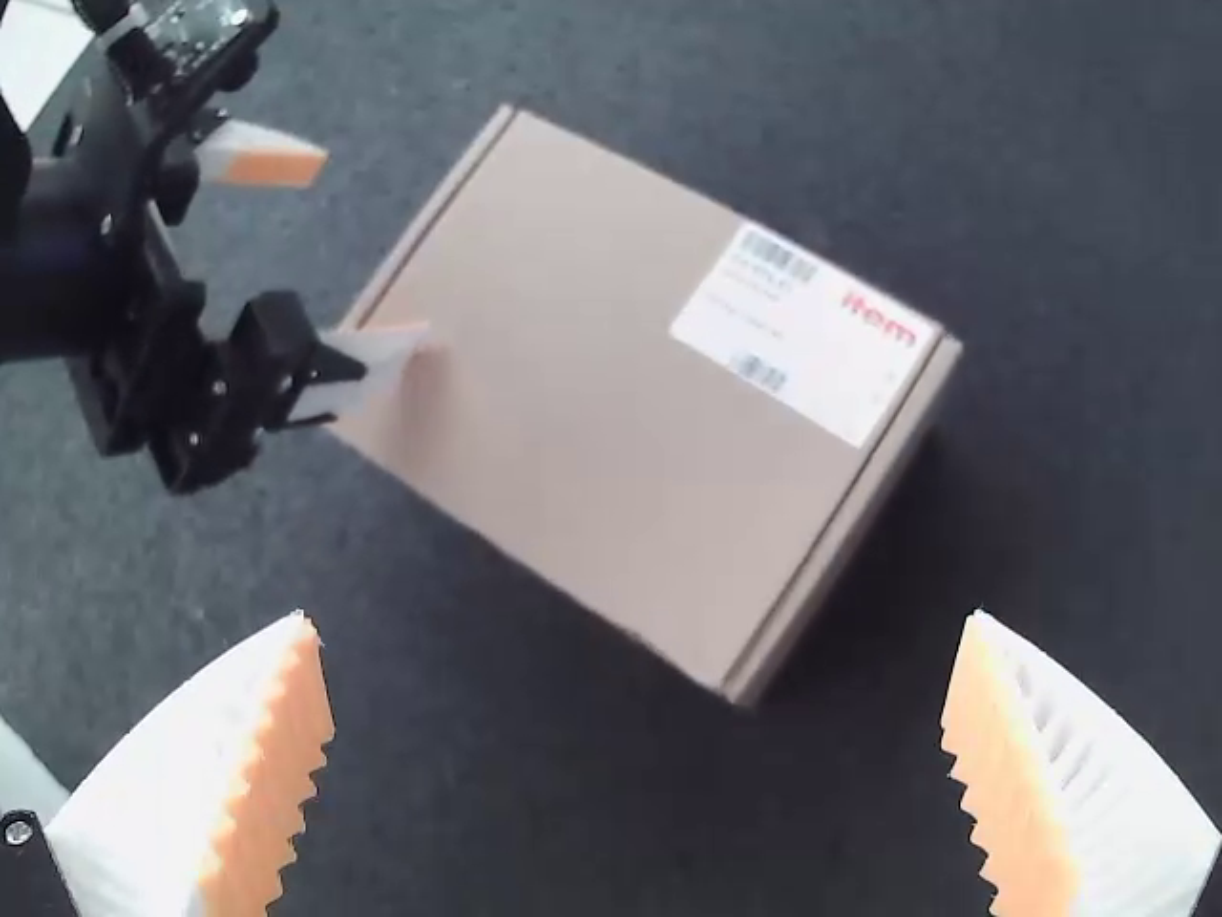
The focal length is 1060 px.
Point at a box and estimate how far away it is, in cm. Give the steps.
Position in the image: (673, 409)
Edges: (522, 562), (734, 212)
Span in pixels = sqrt((734 - 522)**2 + (562 - 212)**2) = 409 px
Real span ~ 12.7 cm
Distance from the camera = focal length * real span / span in pixels = 1060 * 12.7 / 409 = 32.9 cm
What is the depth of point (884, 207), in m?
0.416
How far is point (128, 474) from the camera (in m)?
0.450
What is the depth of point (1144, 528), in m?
0.364
